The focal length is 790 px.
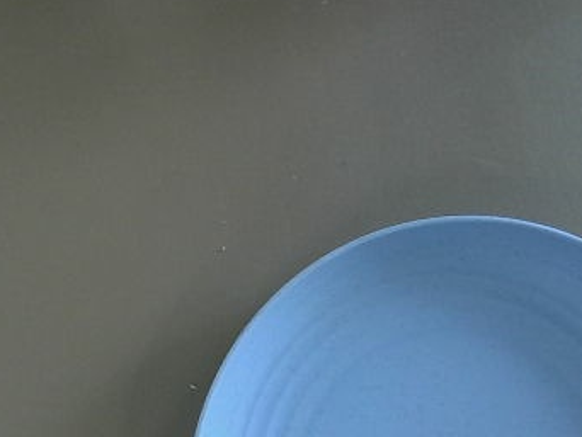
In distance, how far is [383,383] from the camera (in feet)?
1.09

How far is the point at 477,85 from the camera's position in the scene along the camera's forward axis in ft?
1.18

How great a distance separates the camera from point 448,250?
1.085 ft

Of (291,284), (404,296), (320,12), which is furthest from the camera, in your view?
(320,12)

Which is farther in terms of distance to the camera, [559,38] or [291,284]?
[559,38]

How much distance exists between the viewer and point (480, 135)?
0.36 m

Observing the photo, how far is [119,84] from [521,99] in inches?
6.91

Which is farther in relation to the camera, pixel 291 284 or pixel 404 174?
pixel 404 174

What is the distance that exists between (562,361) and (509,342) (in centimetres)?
2.2

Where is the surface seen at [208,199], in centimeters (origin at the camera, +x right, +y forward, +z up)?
(-3.5, 33.9, 0.8)

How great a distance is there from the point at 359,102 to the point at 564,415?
0.16 metres

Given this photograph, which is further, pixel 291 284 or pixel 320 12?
pixel 320 12

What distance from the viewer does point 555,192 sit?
35.9 centimetres

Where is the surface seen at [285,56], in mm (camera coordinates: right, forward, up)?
(-3, 352, 71)

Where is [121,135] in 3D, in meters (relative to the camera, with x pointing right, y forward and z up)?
(-0.073, 0.338, 0.036)

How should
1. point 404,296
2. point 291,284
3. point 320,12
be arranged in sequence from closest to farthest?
point 291,284 < point 404,296 < point 320,12

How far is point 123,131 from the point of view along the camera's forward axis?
338 mm

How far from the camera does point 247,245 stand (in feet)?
1.11

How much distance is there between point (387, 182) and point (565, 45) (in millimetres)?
101

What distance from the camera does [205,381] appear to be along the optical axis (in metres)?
0.33

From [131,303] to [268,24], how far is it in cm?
13.6

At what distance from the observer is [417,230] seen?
1.062ft

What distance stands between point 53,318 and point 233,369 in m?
0.08
